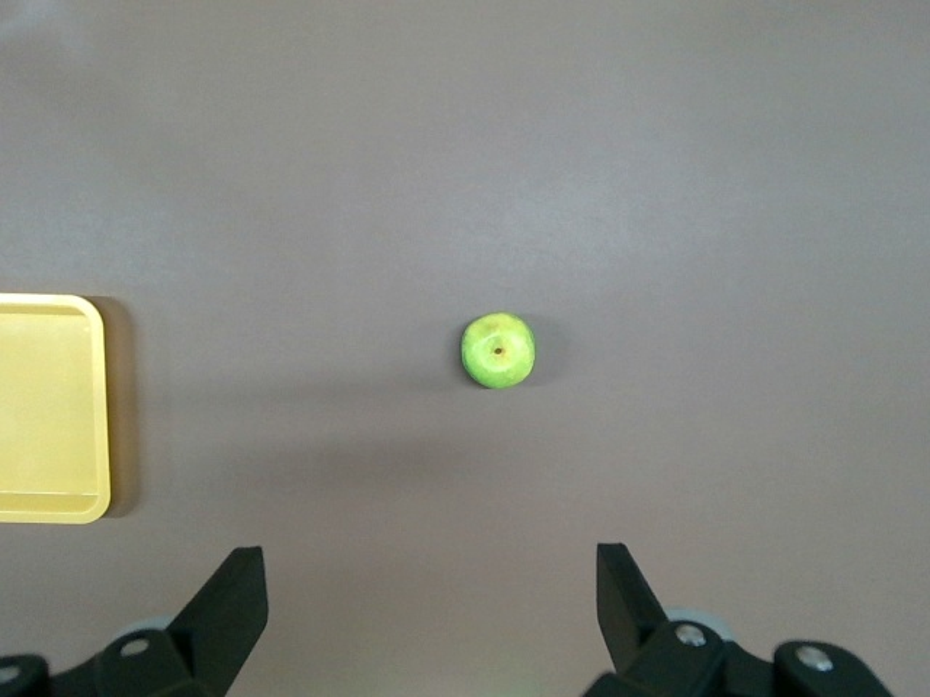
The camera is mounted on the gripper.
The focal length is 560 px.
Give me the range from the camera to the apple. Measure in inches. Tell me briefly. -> Somewhere near 22.8 in.
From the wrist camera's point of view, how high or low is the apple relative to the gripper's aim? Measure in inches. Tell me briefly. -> The apple is 0.7 in up.
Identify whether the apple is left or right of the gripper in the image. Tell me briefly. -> Right for the apple.
